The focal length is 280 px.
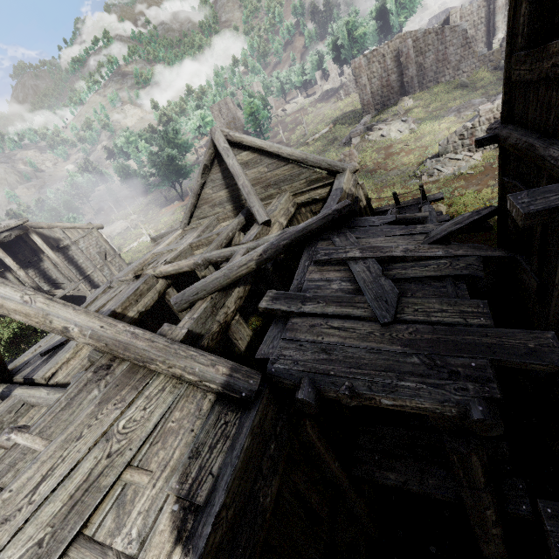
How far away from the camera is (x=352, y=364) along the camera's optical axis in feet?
11.8

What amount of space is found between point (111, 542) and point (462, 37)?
1665 inches

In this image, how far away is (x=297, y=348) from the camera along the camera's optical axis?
4020 mm

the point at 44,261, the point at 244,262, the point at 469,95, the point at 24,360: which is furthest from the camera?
the point at 469,95

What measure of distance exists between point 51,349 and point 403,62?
39.9m

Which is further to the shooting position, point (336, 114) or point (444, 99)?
point (336, 114)

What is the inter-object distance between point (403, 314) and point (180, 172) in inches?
2338

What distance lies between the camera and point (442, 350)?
11.3 feet

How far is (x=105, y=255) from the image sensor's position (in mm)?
22031

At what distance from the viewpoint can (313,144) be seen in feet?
129

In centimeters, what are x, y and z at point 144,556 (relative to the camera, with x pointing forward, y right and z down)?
(249, -120, 247)

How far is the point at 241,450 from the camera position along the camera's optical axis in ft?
10.1

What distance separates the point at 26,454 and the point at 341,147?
3204 cm

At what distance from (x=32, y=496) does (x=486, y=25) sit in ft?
171

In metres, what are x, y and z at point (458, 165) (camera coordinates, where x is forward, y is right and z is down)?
(17.22, 11.06, -7.02)

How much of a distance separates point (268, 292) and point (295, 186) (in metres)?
7.50

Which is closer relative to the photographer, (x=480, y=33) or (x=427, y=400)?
(x=427, y=400)

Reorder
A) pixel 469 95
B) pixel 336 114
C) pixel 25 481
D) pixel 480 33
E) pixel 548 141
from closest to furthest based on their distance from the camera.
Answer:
1. pixel 25 481
2. pixel 548 141
3. pixel 469 95
4. pixel 480 33
5. pixel 336 114

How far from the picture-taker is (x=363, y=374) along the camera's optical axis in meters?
3.46

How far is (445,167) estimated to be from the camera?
17.6 metres

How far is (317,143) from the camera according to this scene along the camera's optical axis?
3778 centimetres

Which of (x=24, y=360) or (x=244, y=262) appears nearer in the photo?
(x=244, y=262)

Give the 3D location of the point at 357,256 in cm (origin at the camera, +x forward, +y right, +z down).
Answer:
(532, 149, -44)
